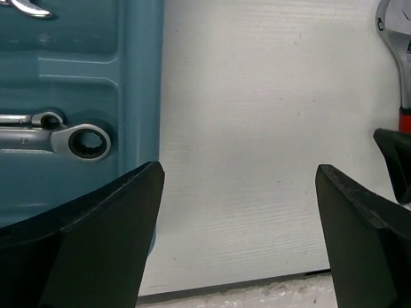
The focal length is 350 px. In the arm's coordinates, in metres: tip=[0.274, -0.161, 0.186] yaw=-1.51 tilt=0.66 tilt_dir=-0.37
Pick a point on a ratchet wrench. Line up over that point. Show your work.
Ratchet wrench: at (69, 141)
Where the gripper would land: (187, 96)
Error right in the picture ≈ -0.095 m
Error up in the picture ≈ -0.027 m
Picture right, in the arm's axes = (cos(yaw), sin(yaw)) = (cos(-1.51), sin(-1.51)) = (0.061, -0.998)
Picture up, in the arm's axes = (-sin(yaw), cos(yaw)) = (0.998, 0.061)
Move = error right × picture right + error up × picture up = -0.095 × (0.061, -0.998) + (-0.027) × (0.998, 0.061) = (-0.033, 0.093) m
Goal = tip + move = (0.274, -0.161) + (-0.033, 0.093) = (0.241, -0.068) m
Length of the move = √((-0.033)² + 0.093²) = 0.099 m
Lined up already (within 0.02 m)? 0.099 ≥ 0.02, so no
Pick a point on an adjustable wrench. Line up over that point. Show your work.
Adjustable wrench: at (406, 54)
Where the gripper would land: (187, 96)
Error right in the picture ≈ 0.211 m
Error up in the picture ≈ 0.033 m
Picture right, in the arm's axes = (cos(yaw), sin(yaw)) = (cos(-1.51), sin(-1.51)) = (0.061, -0.998)
Picture up, in the arm's axes = (-sin(yaw), cos(yaw)) = (0.998, 0.061)
Move = error right × picture right + error up × picture up = 0.211 × (0.061, -0.998) + 0.033 × (0.998, 0.061) = (0.046, -0.209) m
Goal = tip + move = (0.274, -0.161) + (0.046, -0.209) = (0.320, -0.370) m
Length of the move = √(0.046² + (-0.209)²) = 0.214 m
Lined up already (within 0.02 m)? 0.214 ≥ 0.02, so no
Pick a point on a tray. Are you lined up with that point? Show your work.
Tray: at (140, 18)
Where the gripper would land: (187, 96)
Error right in the picture ≈ -0.035 m
Error up in the picture ≈ 0.063 m
Picture right, in the arm's axes = (cos(yaw), sin(yaw)) = (cos(-1.51), sin(-1.51)) = (0.061, -0.998)
Picture up, in the arm's axes = (-sin(yaw), cos(yaw)) = (0.998, 0.061)
Move = error right × picture right + error up × picture up = -0.035 × (0.061, -0.998) + 0.063 × (0.998, 0.061) = (0.061, 0.039) m
Goal = tip + move = (0.274, -0.161) + (0.061, 0.039) = (0.335, -0.122) m
Length of the move = √(0.061² + 0.039²) = 0.072 m
Lined up (within 0.02 m)? 0.072 ≥ 0.02, so no
